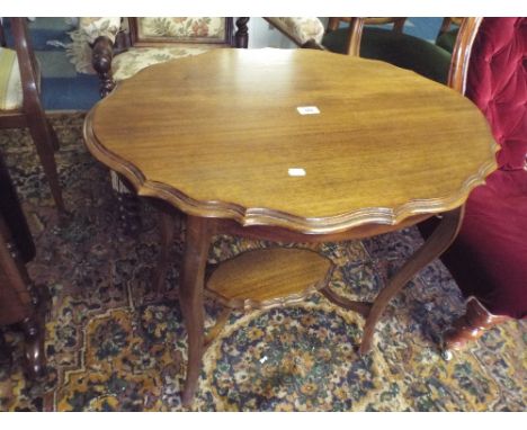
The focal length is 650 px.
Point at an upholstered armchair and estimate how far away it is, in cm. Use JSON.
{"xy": [145, 51], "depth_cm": 213.9}
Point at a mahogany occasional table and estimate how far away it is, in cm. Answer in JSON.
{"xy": [291, 157], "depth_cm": 137.2}
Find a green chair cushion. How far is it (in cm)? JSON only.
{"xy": [396, 51], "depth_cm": 254.3}
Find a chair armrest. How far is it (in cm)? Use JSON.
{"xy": [300, 29], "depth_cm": 206.8}
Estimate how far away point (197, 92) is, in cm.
153.7
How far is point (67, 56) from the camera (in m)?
3.012
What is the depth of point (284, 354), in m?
1.758
